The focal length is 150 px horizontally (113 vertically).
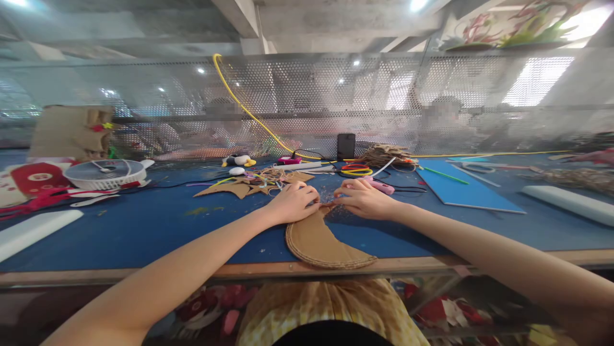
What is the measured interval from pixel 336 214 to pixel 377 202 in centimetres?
10.2

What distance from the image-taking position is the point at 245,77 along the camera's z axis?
3.18m

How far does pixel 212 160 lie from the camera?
2.469ft

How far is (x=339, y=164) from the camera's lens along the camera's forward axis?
2.162 ft

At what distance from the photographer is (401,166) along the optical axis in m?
0.60

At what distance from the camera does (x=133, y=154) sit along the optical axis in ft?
2.80

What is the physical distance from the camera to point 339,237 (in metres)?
0.28

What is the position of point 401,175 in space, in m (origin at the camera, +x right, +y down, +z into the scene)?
(0.324, 0.015, 0.535)

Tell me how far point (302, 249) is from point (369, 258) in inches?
4.20

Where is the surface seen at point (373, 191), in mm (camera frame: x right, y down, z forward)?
(139, 54, 327)

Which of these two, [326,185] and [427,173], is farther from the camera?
[427,173]

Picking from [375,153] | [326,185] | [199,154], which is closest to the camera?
[326,185]

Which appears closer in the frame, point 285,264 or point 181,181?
point 285,264

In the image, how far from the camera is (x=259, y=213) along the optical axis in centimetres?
28.1

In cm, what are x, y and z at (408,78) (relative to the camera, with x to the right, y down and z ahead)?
(251.2, -317.6, 383.6)

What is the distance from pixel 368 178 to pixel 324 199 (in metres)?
0.17

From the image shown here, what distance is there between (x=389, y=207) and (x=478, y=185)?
0.40 m

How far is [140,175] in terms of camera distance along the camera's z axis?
1.791 ft

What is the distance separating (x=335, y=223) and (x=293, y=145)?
737 millimetres

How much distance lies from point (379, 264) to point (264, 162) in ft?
2.06

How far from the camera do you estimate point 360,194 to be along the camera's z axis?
31.2 cm

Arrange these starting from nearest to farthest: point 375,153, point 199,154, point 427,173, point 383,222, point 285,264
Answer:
point 285,264
point 383,222
point 427,173
point 375,153
point 199,154

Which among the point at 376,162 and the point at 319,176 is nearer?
the point at 319,176
